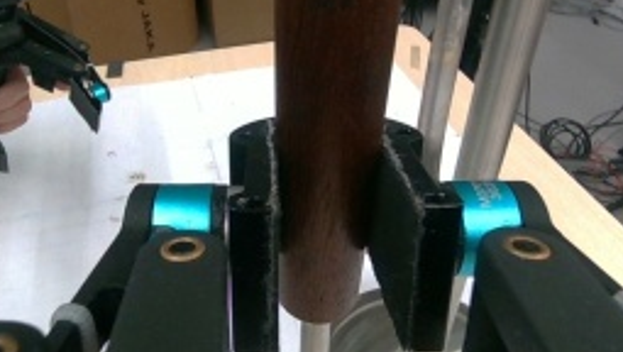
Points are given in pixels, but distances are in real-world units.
pixel <555, 11>–pixel <568, 191> distance:
83.1 inches
pixel <594, 94> depth from viewpoint:
73.4 inches
depth gap pixel <360, 348> vs pixel <404, 253>:
11.8 inches
greater camera distance (pixel <555, 11>, pixel <37, 94>):
pixel <555, 11>
pixel <470, 157> range from camera:
9.4 inches
